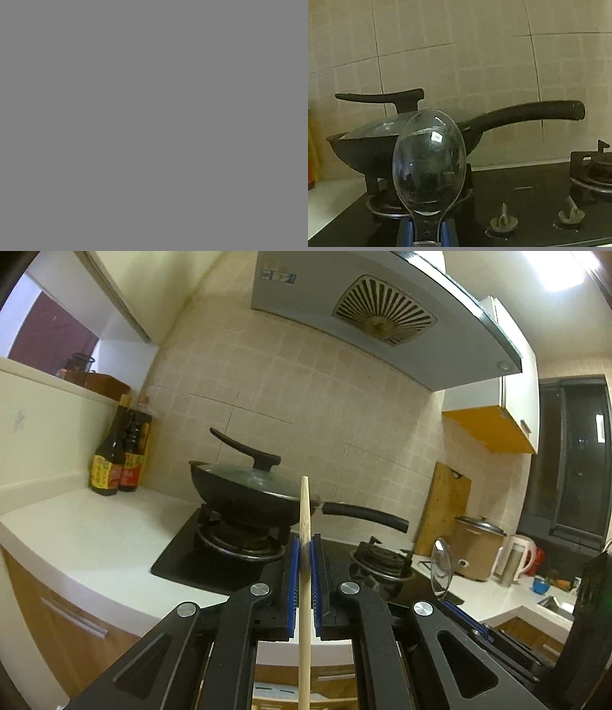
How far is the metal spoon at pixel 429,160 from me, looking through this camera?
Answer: approximately 12.8 centimetres
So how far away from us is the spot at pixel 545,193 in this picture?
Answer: approximately 52.1 centimetres
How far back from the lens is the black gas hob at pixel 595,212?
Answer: approximately 40.4 centimetres
